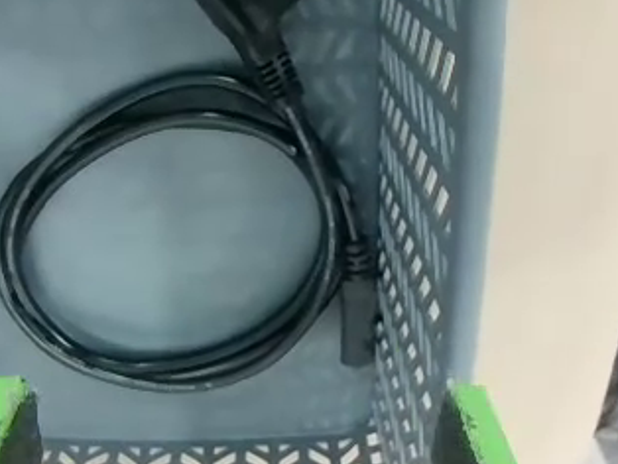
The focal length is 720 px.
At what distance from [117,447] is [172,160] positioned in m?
0.176

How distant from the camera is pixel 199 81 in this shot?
287 mm

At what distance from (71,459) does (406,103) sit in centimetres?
27.6

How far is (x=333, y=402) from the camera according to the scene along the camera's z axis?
36.9cm

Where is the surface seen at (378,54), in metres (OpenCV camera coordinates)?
(0.028, -0.071, 0.281)

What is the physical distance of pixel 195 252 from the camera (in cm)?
33.8

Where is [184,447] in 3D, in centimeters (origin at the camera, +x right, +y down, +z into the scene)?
(-6.9, 12.1, 38.5)

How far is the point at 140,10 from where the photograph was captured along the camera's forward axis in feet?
0.931

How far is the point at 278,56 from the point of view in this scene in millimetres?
266

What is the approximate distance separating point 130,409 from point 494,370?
7.76 inches

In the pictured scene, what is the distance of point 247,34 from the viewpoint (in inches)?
9.98

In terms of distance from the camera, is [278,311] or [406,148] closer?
[406,148]

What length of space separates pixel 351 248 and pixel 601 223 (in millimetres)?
121

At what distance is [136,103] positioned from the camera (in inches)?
11.67

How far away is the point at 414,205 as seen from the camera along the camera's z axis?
9.64 inches

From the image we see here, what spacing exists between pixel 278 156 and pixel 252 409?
144 millimetres

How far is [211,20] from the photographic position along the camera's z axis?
0.849 feet

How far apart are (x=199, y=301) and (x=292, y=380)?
63 millimetres

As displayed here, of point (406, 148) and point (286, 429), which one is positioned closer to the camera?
point (406, 148)

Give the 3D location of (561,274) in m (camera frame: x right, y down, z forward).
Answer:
(0.123, 0.021, 0.336)
